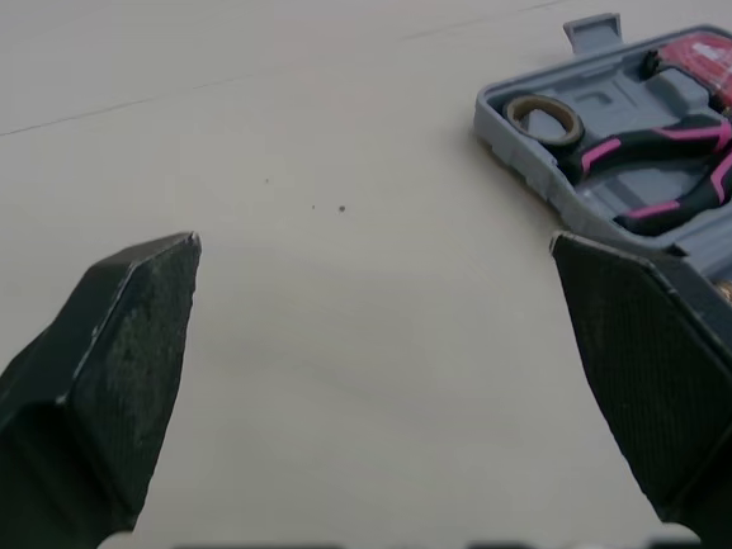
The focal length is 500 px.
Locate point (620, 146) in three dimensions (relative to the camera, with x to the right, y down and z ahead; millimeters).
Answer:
(129, -65, 253)

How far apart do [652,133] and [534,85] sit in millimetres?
68

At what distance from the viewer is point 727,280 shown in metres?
0.21

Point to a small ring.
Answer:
[543,117]

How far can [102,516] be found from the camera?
0.07 meters

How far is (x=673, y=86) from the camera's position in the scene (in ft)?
0.98

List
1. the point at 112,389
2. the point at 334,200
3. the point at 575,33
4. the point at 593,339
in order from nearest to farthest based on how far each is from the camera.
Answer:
the point at 112,389 < the point at 593,339 < the point at 334,200 < the point at 575,33

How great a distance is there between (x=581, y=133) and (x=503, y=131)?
4.3cm

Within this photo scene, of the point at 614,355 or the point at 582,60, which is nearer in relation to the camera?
the point at 614,355

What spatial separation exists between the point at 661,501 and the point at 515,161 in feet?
0.69

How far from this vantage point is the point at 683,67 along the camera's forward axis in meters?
0.30

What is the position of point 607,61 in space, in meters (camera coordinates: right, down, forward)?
(0.147, -0.130, 0.303)

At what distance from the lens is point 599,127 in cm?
27.5

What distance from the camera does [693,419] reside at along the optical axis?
0.205 feet

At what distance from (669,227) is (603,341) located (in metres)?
0.18

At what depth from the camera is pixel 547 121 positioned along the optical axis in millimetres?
273

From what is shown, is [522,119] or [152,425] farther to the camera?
[522,119]

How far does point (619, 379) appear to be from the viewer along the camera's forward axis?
7.7 centimetres
